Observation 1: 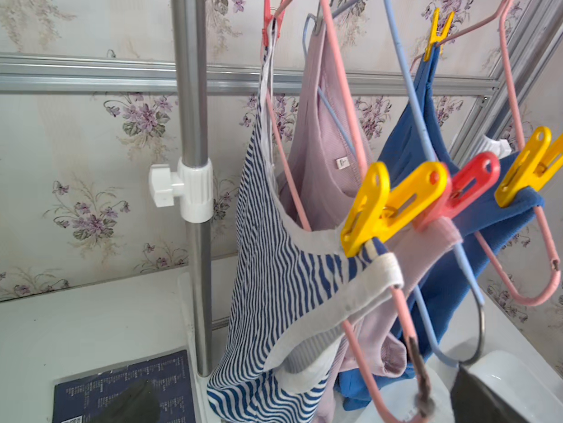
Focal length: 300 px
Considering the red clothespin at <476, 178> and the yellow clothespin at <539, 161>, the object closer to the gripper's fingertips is the red clothespin.
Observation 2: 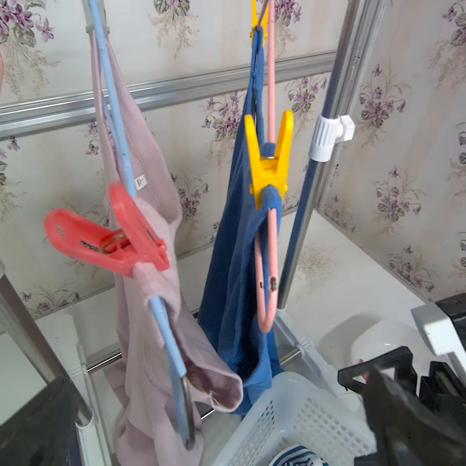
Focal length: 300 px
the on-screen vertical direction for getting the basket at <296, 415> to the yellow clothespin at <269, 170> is up
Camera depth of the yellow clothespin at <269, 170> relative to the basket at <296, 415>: closer.
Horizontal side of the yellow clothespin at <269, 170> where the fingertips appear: left
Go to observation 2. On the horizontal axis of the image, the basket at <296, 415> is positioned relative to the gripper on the right.
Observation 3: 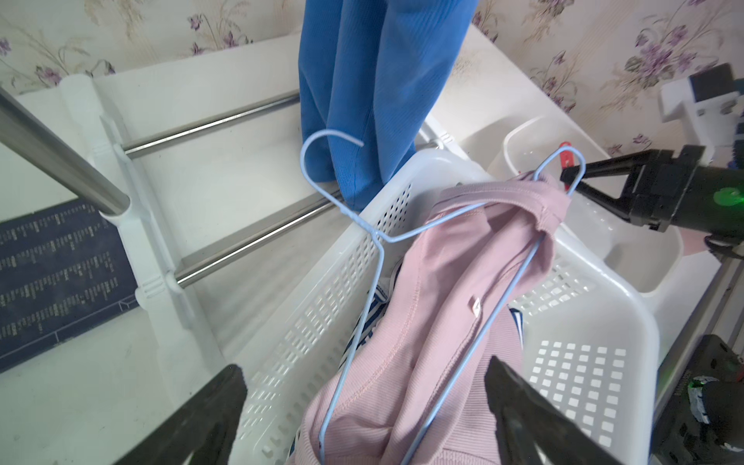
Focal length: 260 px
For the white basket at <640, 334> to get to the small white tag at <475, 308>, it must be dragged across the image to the left.
